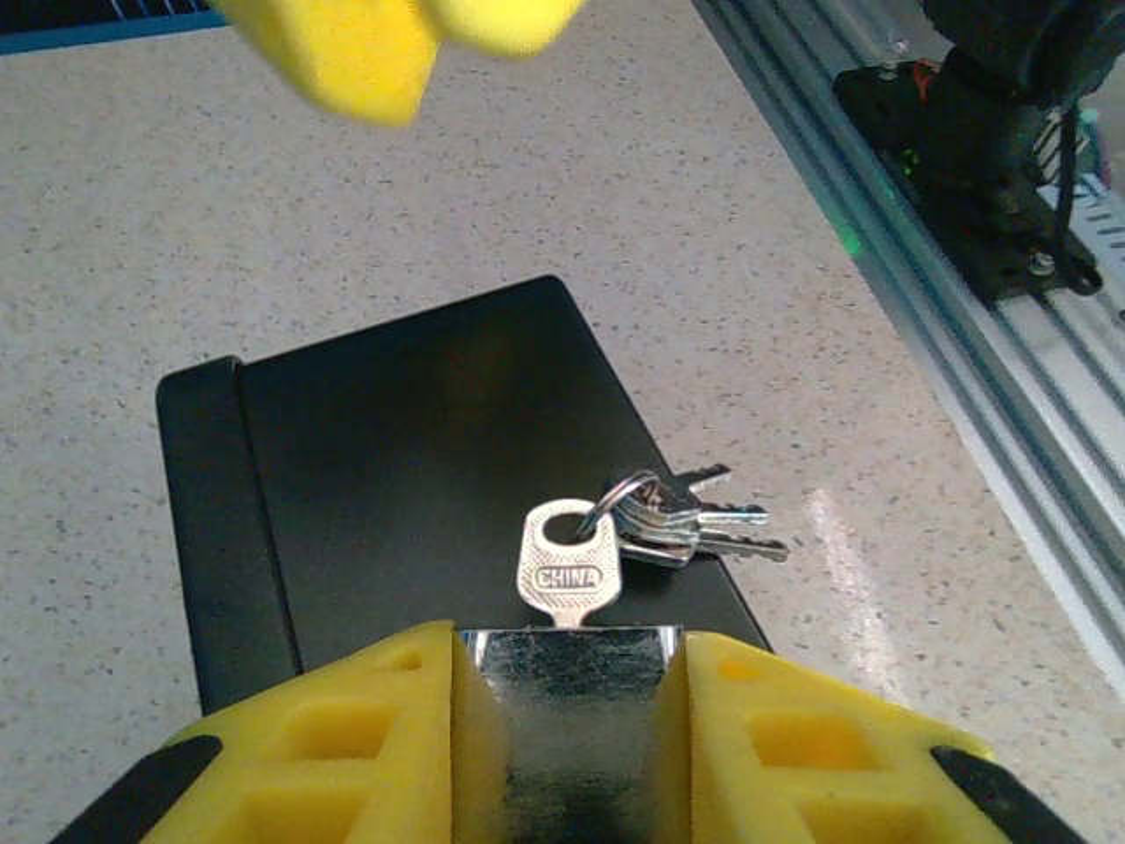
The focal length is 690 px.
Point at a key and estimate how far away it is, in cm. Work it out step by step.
Pixel: (568, 581)
Edges: (519, 563), (619, 563)
Size in pixels = 619 − 519 = 100 px
Actual size ≈ 1.4 cm
Depth = focal length × actual size ÷ size in pixels = 690 × 1.4 ÷ 100 = 9.7 cm
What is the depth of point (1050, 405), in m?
0.336
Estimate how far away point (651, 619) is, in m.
0.105
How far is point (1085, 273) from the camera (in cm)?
37.3
